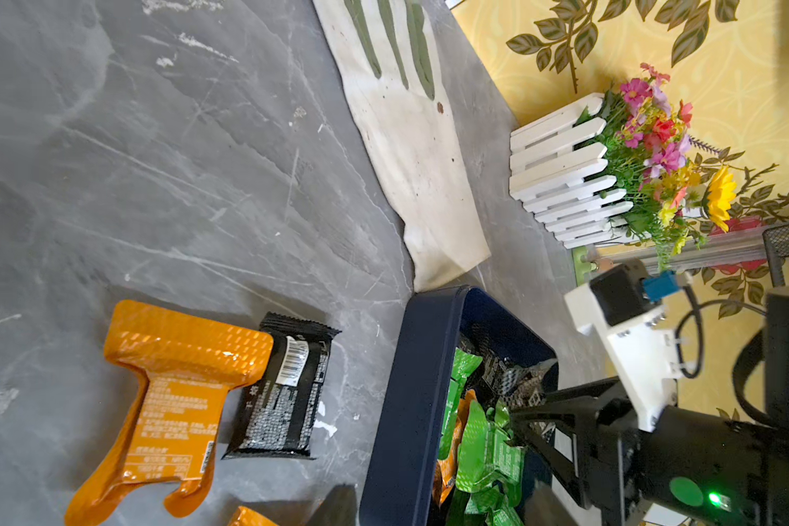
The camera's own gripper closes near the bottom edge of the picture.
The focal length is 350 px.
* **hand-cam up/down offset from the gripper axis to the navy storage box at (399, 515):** 126 mm down
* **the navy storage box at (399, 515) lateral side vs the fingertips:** left
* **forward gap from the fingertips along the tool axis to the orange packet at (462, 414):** 177 mm
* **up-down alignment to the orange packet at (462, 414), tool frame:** 135 mm down
